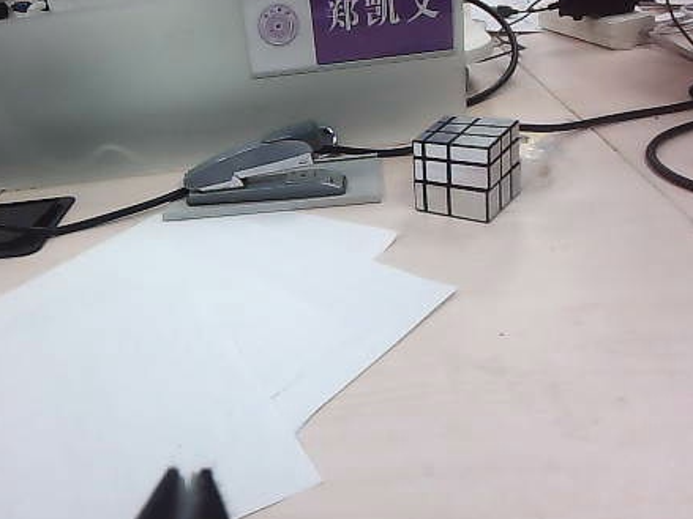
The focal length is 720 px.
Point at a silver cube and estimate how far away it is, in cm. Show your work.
Location: (466, 164)
Edges: (412, 165), (520, 172)
Size in the image = sqrt((520 - 412)^2 + (172 - 165)^2) = 108 px
Real size: about 7.9 cm
Distance = focal length * real size / size in the image = 720 * 7.9 / 108 = 52.7 cm
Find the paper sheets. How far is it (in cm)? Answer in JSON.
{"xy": [104, 393], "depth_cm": 40.0}
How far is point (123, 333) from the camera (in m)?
0.45
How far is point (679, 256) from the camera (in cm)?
43.6
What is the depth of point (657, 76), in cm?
74.0
